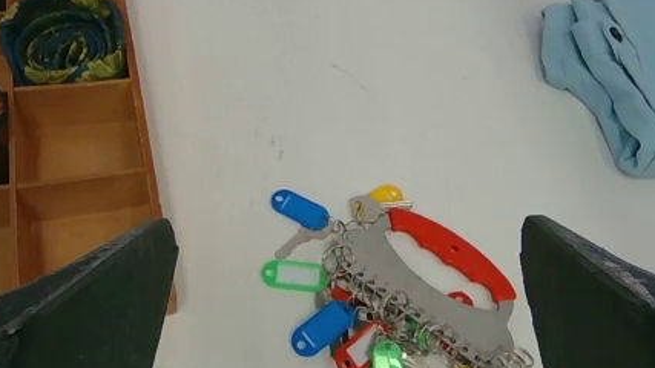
If the photo were flipped vertically, which side would the red handle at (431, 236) be on, right or left? Right
To slip past the red handle without contact, should the gripper travel along the right or left part of the frame? Left
